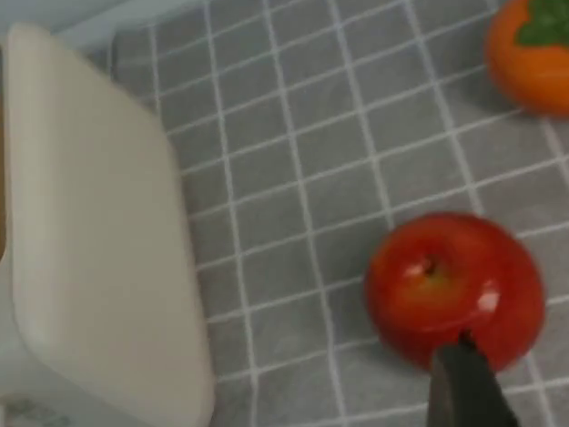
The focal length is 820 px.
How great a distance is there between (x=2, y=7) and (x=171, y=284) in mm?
331

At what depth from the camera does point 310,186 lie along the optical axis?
0.52 metres

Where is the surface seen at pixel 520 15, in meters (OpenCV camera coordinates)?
(0.124, -0.105, 0.445)

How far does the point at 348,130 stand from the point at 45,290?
0.795 feet

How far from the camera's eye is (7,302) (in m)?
0.34

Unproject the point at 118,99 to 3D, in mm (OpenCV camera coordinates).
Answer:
(-107, -73, 524)

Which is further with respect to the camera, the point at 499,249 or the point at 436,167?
the point at 436,167

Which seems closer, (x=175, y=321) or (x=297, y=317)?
(x=175, y=321)

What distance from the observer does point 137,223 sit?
45.6 centimetres

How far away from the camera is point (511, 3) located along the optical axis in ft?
1.50

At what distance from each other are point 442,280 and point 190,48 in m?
0.33

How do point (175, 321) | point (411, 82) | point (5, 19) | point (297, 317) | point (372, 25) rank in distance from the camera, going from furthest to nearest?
point (5, 19), point (372, 25), point (411, 82), point (297, 317), point (175, 321)

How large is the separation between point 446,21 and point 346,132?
0.10 m

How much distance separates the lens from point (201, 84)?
0.60m

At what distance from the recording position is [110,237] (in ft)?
1.39

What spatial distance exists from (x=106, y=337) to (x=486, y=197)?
0.22 meters

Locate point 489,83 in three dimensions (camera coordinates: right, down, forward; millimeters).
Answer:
(121, -77, 499)

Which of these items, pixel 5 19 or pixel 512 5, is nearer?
pixel 512 5

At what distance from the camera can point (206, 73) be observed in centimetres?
60.8

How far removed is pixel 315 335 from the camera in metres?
0.47

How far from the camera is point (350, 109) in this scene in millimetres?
533

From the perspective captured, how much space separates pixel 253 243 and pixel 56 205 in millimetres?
156

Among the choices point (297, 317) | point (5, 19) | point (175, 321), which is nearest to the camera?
point (175, 321)
